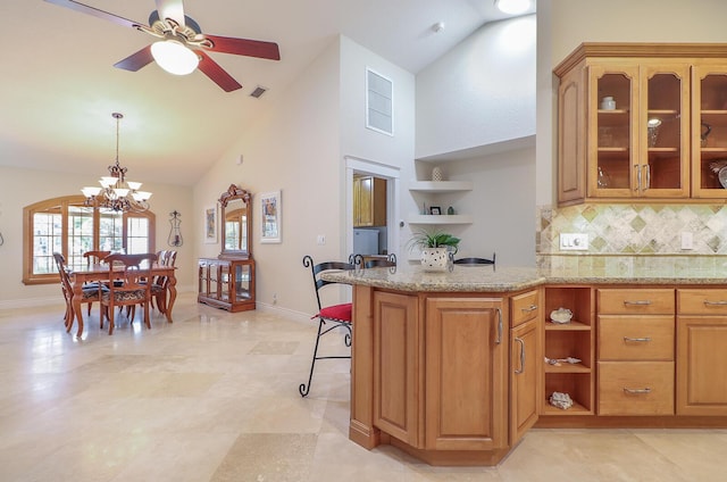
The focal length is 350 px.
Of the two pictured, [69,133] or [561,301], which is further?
[69,133]

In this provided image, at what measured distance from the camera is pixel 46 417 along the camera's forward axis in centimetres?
207

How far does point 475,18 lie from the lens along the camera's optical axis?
423 cm

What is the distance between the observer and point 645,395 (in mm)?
1886

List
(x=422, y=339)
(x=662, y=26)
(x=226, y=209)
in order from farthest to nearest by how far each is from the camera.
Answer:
1. (x=226, y=209)
2. (x=662, y=26)
3. (x=422, y=339)

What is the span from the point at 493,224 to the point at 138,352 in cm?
447

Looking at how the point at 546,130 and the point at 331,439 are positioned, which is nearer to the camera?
the point at 331,439

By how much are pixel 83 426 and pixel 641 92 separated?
398 centimetres

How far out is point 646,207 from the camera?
2.48 metres

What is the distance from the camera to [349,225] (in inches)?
160

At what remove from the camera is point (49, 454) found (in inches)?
67.7

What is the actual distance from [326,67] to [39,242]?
5.59m

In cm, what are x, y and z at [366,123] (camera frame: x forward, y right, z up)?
(432, 4, 147)

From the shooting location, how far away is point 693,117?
2236 mm

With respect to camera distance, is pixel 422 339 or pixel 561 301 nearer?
pixel 422 339

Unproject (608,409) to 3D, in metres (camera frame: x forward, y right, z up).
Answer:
(1.90, 1.35, -0.93)

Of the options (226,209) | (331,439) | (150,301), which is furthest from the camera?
(226,209)

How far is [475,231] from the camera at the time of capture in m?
5.03

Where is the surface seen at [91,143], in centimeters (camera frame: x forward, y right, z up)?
(522, -411, 147)

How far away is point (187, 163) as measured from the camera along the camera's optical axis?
6.32 meters

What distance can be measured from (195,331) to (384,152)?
323 centimetres

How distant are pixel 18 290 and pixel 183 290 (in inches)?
95.9

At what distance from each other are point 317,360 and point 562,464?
6.58 ft
